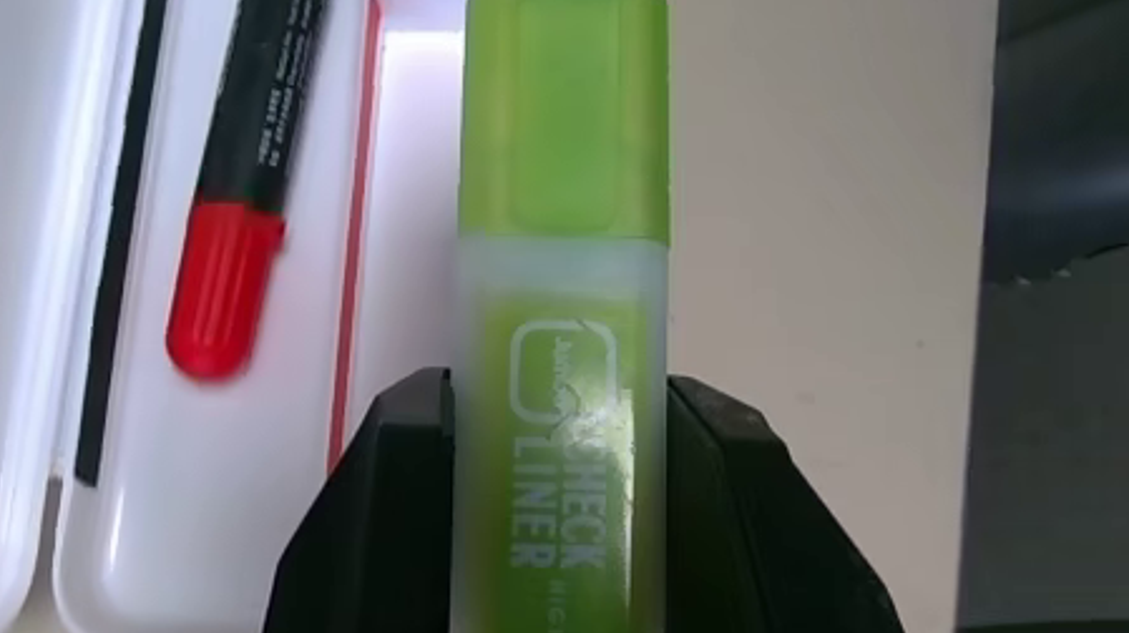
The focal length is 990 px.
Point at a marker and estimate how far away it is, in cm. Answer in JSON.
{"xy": [237, 217], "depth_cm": 18.9}
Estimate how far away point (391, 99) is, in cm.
20.3
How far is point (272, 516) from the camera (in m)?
0.183
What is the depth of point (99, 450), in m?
0.187
